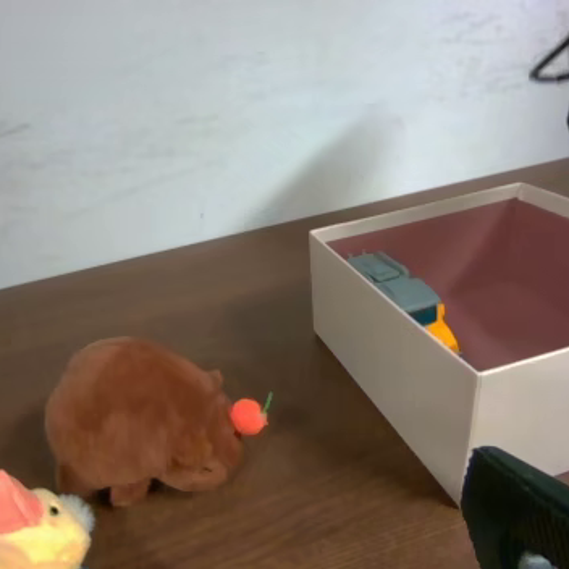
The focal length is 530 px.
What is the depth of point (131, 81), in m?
0.543
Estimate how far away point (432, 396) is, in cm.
29.2
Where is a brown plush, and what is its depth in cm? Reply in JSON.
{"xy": [141, 429], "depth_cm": 28.3}
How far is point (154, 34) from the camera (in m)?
0.530
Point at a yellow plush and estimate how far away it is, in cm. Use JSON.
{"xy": [33, 547], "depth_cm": 24.1}
